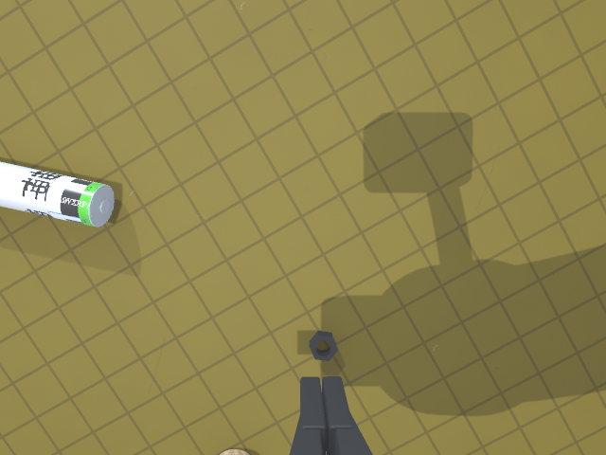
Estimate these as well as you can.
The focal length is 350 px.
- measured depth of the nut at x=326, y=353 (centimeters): 18.5
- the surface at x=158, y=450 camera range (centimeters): 19.5
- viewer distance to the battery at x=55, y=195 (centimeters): 16.1
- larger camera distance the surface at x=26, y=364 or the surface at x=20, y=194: surface at x=26, y=364
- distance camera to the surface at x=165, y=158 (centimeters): 18.0
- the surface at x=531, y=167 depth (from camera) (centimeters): 17.9
